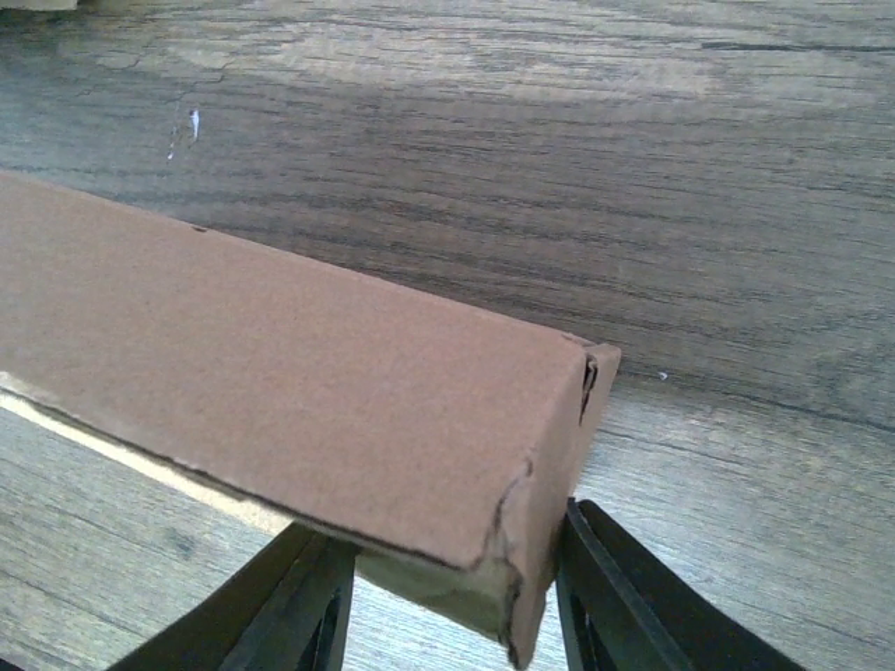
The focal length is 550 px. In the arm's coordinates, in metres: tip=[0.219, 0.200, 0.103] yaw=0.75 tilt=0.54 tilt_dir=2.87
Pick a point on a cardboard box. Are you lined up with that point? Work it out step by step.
Cardboard box: pixel (414, 422)
Spot straight below the gripper: (453, 532)
Gap right in the image: about -0.001 m
Gap up in the image: about 0.021 m
Image right, in the arm's axes = (cos(yaw), sin(yaw)) = (cos(0.75), sin(0.75)) = (0.732, 0.682)
Image up, in the arm's axes = (-sin(yaw), cos(yaw)) = (-0.682, 0.732)
Move = gap right * image right + gap up * image up = -0.001 * (0.732, 0.682) + 0.021 * (-0.682, 0.732) = (-0.015, 0.015) m
Goal = tip + move = (0.219, 0.200) + (-0.015, 0.015) = (0.204, 0.215) m
Length of the move = sqrt((-0.015)^2 + 0.015^2) = 0.021 m
Lined up (within 0.02 m)? 0.021 >= 0.02, so no
